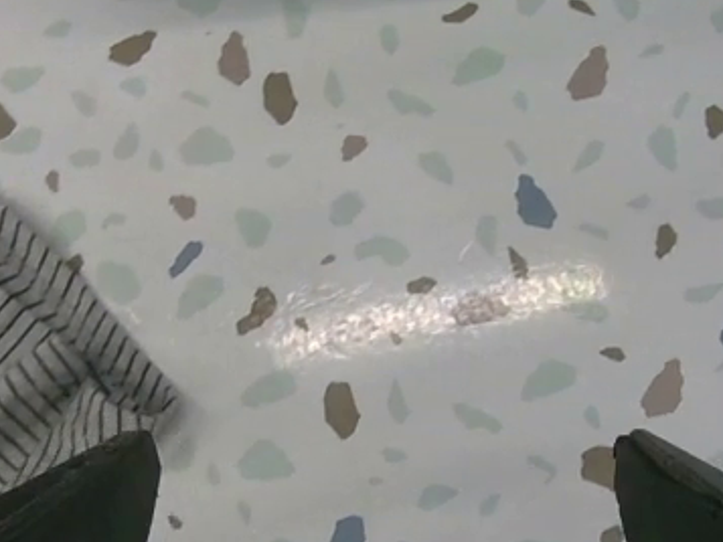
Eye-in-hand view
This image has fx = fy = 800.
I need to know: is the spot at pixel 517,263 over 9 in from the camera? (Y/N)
Y
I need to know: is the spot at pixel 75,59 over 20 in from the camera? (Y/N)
N
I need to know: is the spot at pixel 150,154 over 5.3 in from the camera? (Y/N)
Y
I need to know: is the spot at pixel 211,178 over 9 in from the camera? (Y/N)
Y
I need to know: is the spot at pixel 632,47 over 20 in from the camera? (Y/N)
N
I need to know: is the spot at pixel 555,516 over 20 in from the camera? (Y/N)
N
